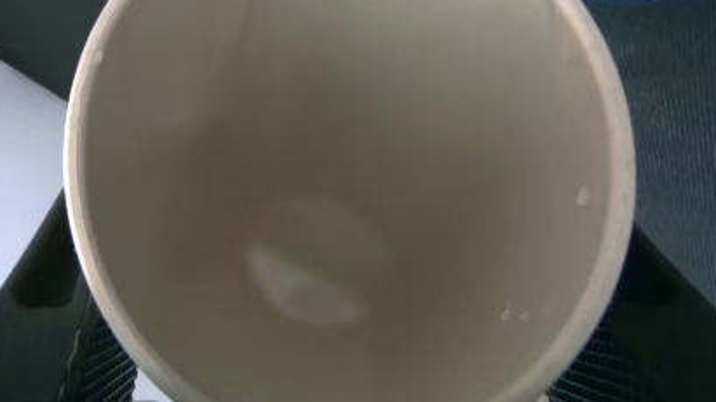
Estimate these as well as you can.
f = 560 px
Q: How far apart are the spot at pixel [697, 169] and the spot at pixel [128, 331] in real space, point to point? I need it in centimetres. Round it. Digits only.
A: 26
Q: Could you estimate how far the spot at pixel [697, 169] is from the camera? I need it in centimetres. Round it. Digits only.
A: 26
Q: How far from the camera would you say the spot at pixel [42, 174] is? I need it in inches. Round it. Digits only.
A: 20
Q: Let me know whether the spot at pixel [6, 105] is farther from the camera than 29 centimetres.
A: Yes.
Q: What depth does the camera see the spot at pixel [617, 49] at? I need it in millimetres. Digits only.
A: 231
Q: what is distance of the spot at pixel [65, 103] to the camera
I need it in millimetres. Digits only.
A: 530
